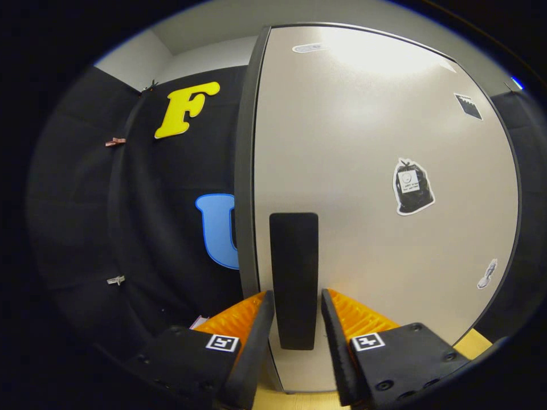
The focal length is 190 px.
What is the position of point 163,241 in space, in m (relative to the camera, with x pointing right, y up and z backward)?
(-0.409, -0.143, -0.587)

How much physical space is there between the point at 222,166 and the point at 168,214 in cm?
28.2

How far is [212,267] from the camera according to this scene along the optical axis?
0.60 metres

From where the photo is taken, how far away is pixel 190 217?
61.9 cm

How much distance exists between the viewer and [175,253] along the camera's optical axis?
1.938ft

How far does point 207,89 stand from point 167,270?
33.74 inches

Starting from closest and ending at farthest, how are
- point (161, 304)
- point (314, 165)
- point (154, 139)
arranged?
point (314, 165) → point (161, 304) → point (154, 139)

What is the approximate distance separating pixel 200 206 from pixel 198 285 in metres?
0.33

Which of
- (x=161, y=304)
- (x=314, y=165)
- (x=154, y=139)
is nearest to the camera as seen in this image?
(x=314, y=165)

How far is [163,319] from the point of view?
527 mm

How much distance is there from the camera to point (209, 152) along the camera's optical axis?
24.65 inches

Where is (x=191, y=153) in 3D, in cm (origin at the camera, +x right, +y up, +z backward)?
(-31.3, 22.0, -62.9)

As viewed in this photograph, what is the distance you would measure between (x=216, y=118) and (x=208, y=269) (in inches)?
25.18

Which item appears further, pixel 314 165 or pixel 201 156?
pixel 201 156

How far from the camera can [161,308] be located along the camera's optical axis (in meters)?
0.54

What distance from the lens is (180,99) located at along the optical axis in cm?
63.6

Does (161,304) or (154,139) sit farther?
(154,139)

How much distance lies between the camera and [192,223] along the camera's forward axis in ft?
2.02

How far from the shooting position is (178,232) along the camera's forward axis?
61.0cm

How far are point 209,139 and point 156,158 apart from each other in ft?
0.81

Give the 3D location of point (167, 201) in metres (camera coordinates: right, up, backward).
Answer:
(-0.399, 0.017, -0.623)

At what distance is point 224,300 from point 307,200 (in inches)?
25.00
